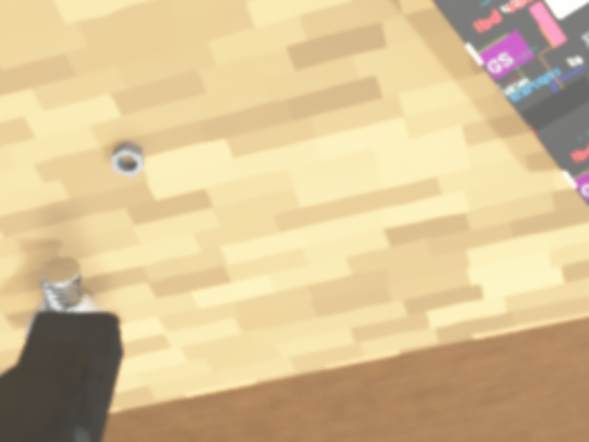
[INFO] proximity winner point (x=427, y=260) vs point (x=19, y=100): Point (x=19, y=100).
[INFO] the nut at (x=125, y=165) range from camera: 28.3 cm.
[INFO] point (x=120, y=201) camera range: 29.6 cm.
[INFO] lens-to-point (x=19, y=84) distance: 26.6 cm.
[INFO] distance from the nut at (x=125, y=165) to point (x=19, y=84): 4.3 cm.
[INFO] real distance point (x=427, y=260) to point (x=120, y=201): 11.1 cm.
